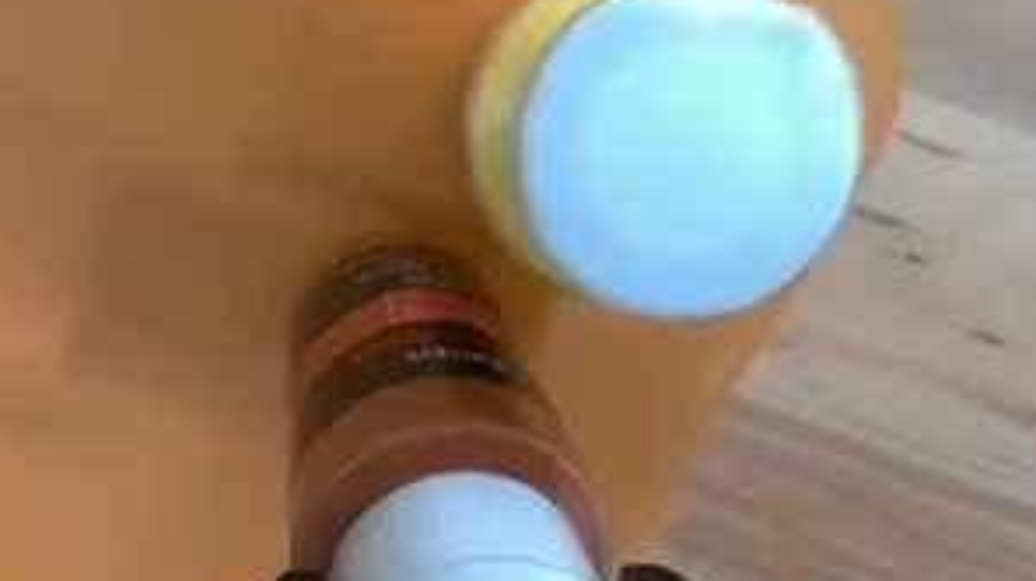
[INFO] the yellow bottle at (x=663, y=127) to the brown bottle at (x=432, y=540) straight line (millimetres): 42
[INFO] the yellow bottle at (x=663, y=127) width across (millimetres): 27
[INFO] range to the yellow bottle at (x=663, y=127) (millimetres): 89
